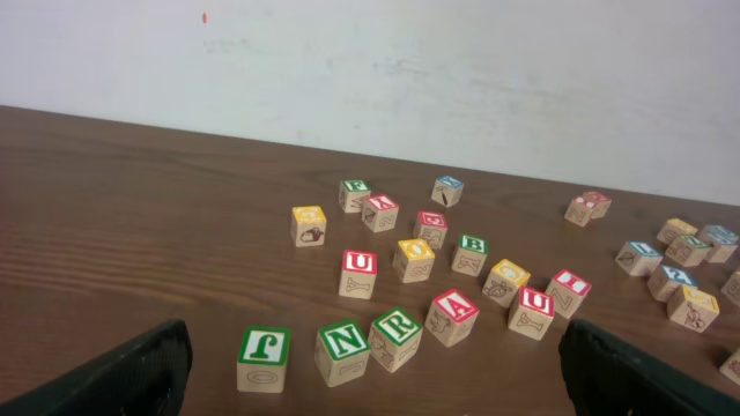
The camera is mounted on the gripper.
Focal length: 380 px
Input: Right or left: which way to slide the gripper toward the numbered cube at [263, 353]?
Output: left
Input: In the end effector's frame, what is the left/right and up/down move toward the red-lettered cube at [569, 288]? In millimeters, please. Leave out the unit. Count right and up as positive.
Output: +186, -152
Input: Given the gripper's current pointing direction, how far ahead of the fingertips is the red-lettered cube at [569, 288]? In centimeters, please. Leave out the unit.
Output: 21.5
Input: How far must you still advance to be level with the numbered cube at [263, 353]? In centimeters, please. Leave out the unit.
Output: 10.5
